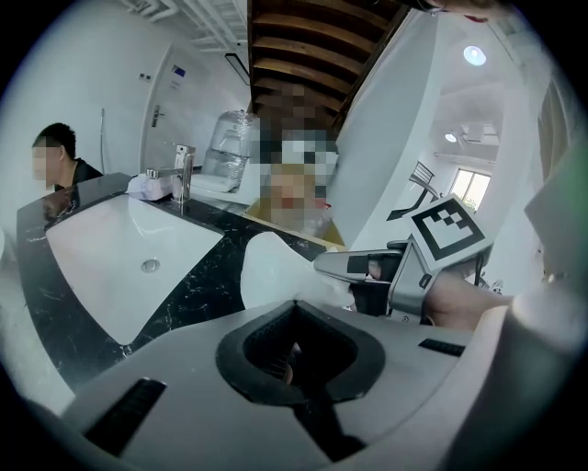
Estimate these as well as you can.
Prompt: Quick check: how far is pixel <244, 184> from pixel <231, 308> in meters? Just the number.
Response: 0.949

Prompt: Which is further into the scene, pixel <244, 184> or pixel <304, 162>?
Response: pixel <304, 162>

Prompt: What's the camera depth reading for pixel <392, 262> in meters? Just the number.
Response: 0.120

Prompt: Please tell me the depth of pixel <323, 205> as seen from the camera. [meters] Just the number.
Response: 1.045

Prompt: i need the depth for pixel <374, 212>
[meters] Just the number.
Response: 0.620

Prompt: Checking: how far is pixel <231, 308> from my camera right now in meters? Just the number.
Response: 0.180

